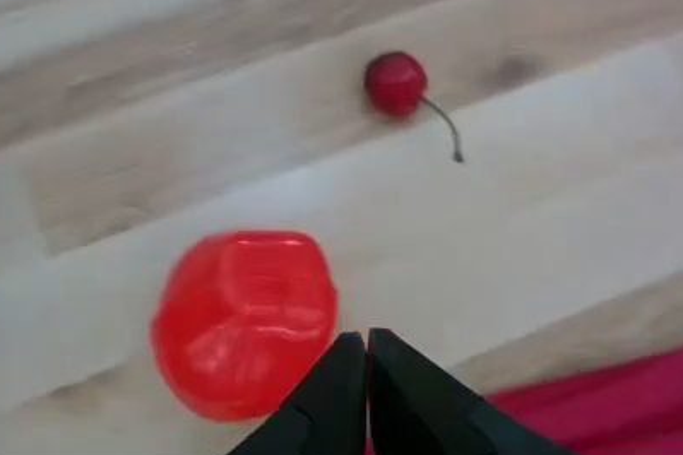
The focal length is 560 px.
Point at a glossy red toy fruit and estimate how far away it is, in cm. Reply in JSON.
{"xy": [243, 324], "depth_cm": 14.5}
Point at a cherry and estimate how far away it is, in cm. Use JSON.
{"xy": [396, 76], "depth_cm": 19.3}
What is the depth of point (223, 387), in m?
0.146
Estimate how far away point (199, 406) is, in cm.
15.0
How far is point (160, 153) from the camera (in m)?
0.200
